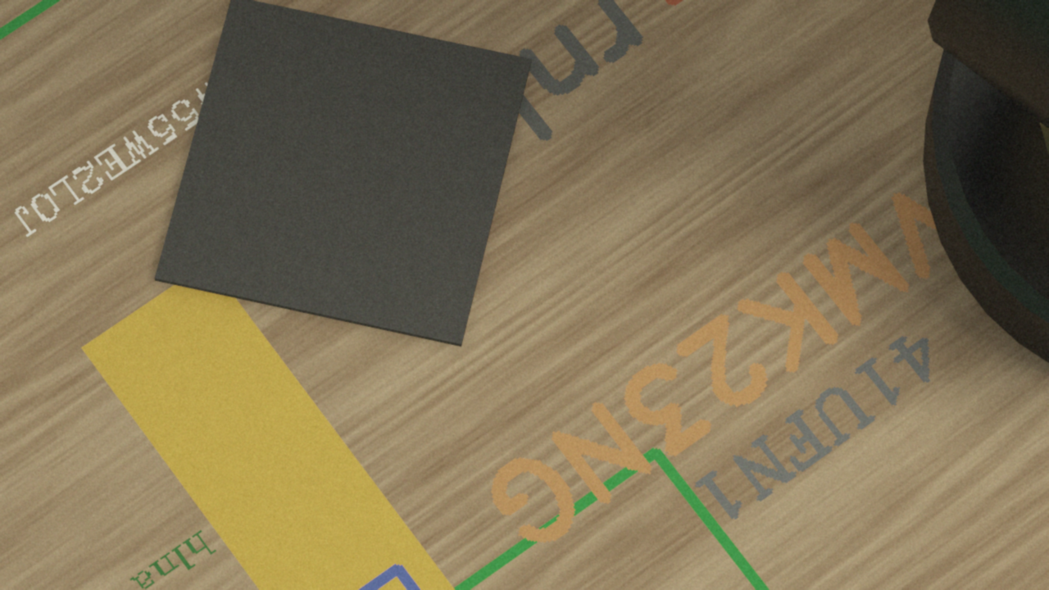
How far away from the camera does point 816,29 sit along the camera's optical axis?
3.846 ft

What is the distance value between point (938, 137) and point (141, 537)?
0.785ft

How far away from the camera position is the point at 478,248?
1.148 m

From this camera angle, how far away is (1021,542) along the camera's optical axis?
1.122 meters

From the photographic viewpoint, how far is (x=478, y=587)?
3.670ft

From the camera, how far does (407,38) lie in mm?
1169

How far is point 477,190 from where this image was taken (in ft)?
3.786

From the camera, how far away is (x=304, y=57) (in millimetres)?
1167

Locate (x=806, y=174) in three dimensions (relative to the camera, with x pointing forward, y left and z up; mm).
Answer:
(1158, -78, 33)

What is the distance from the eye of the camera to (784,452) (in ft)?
3.710

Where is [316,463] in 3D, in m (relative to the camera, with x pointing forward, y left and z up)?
(1.130, 0.056, -0.045)

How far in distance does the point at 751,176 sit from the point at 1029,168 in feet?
0.266

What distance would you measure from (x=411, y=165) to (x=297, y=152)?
3.2 centimetres

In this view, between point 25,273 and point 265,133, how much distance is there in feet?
0.251

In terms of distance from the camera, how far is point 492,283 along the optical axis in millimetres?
1147

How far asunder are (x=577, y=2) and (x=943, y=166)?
0.120m

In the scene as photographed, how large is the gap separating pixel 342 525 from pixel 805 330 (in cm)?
13.7

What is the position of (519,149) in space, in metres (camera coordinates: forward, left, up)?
(1.160, 0.001, 0.040)
